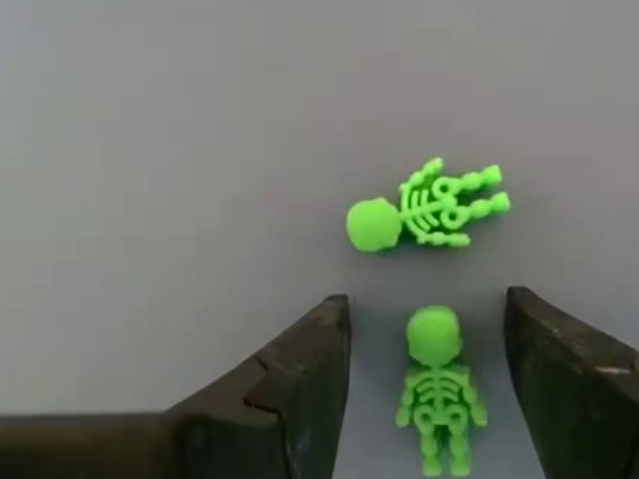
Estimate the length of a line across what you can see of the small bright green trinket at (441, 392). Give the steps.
Actual size ≈ 3.8 cm
Edge pixels: (441, 306), (441, 473)
Size in the image = 473 − 306 = 167 px
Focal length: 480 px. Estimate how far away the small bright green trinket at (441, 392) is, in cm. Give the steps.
Depth = focal length × actual size / size in the image = 480 × 3.8 / 167 = 10.9 cm
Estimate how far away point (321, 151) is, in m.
0.112
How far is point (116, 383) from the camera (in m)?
0.116
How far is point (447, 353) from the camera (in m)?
0.104
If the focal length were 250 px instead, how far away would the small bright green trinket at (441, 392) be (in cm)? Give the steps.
Depth = focal length × actual size / size in the image = 250 × 3.8 / 167 = 5.7 cm
